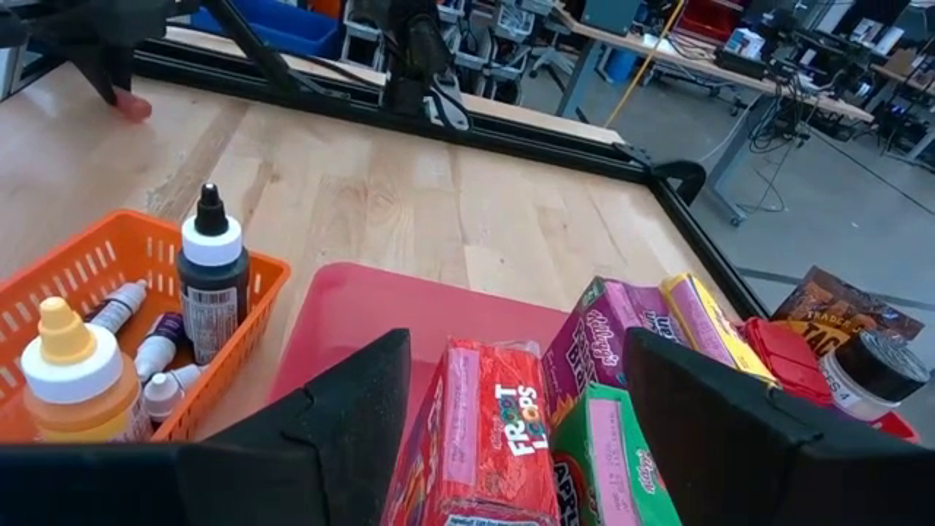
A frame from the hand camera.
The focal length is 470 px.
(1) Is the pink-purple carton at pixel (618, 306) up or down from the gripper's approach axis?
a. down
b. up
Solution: a
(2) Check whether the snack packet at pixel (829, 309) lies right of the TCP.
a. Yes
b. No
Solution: a
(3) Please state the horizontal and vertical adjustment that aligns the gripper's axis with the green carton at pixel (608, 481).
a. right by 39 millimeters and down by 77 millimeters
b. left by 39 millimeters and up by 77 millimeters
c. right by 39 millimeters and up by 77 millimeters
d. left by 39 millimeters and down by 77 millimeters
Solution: a
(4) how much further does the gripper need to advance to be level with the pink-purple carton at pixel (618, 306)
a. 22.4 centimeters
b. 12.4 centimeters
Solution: b
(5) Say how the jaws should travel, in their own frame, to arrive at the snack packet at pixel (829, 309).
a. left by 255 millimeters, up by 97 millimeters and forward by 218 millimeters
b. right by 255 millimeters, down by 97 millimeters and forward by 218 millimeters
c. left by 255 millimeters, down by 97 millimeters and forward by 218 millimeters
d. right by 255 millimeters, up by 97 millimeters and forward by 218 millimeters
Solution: b
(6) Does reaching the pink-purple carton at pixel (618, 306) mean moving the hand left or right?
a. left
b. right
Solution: b
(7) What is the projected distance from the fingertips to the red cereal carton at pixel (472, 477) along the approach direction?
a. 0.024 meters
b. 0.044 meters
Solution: a
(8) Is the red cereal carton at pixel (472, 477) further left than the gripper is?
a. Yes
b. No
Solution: a
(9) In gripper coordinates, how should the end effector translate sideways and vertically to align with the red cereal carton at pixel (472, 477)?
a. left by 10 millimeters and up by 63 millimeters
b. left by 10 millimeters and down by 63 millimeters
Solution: b
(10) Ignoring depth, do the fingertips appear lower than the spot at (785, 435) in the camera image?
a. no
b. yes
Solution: a
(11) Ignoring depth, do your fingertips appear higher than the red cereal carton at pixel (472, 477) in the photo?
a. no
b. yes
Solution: b
